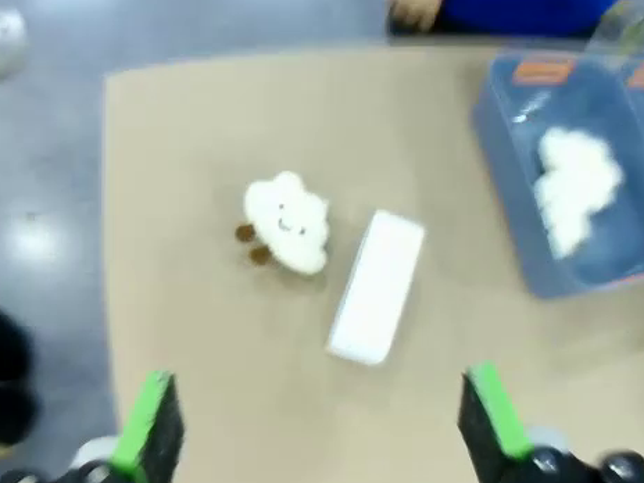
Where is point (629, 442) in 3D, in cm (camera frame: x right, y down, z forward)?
(35.4, 23.0, 47.1)

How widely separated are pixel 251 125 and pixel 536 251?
0.336 meters

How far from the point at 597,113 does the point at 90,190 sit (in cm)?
136.5

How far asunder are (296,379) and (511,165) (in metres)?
0.306

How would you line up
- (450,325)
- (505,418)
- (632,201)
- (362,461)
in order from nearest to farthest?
(505,418), (362,461), (450,325), (632,201)

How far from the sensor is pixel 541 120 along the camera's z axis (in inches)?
23.19

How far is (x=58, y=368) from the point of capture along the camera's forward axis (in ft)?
4.179

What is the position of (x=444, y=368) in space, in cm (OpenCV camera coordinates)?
(12.4, 12.8, 48.6)

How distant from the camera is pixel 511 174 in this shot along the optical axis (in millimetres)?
500

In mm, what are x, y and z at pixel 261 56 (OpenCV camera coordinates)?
(-74, -227, 587)

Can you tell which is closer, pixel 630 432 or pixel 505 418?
pixel 505 418

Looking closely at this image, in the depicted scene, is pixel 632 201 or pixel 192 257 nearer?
pixel 192 257

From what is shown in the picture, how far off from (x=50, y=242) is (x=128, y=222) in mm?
1063

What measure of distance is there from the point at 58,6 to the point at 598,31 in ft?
6.323

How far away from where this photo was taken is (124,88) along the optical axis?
557mm

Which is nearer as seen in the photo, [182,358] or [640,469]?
[640,469]

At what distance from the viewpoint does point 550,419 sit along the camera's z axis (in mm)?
476

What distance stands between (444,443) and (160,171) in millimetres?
412

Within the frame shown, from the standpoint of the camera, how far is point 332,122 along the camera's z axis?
0.565m

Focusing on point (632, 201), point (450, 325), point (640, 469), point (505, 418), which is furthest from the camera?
point (632, 201)

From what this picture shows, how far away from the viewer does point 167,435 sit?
0.123 metres

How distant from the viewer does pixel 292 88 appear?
575 millimetres

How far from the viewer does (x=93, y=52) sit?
62.23 inches
